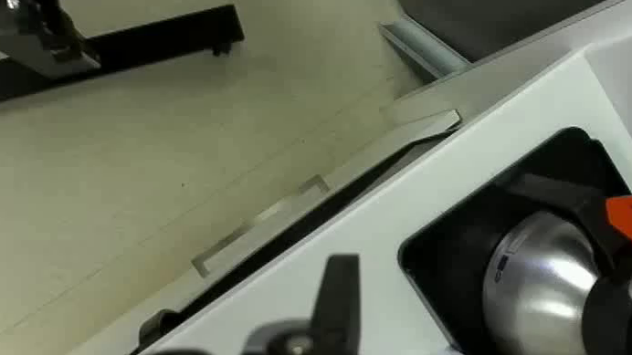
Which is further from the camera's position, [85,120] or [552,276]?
[85,120]

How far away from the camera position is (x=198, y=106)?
57.50 inches

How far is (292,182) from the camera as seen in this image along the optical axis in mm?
1481

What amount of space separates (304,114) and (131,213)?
0.412 metres

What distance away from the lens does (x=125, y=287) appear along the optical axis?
1419 mm

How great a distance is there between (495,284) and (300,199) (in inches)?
21.96

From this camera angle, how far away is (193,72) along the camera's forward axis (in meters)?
1.461

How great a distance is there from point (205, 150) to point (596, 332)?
109.2 centimetres

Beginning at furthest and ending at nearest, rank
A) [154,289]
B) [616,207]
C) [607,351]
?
[154,289] → [607,351] → [616,207]

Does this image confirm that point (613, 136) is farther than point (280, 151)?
No

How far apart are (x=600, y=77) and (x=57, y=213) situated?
111.9 centimetres

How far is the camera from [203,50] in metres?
1.425

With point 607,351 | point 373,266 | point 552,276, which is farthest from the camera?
point 373,266

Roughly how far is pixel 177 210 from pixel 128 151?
15.4cm

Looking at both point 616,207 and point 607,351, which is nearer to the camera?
point 616,207

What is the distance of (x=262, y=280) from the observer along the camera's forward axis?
574mm

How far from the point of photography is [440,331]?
23.55 inches

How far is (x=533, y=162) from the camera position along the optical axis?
2.002 feet

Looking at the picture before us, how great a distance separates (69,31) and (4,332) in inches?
36.93

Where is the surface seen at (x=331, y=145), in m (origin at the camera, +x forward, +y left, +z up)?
(1.499, -0.036, 0.070)

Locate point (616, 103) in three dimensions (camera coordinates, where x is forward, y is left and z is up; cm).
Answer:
(63.3, -29.7, 7.4)

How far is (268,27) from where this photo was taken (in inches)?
58.58

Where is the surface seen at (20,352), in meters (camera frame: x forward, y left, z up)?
(1.387, 0.566, -0.343)
